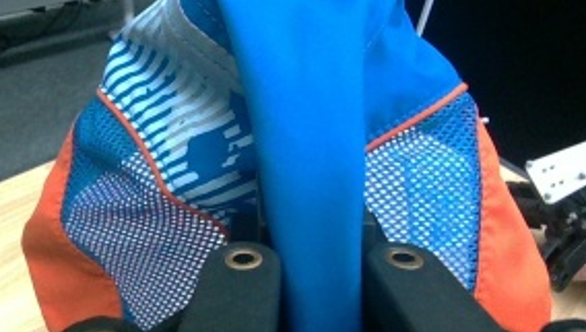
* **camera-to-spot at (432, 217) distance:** 10 cm
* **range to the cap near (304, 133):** 9 cm
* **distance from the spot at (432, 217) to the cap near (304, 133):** 4 cm
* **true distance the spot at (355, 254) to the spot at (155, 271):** 5 cm
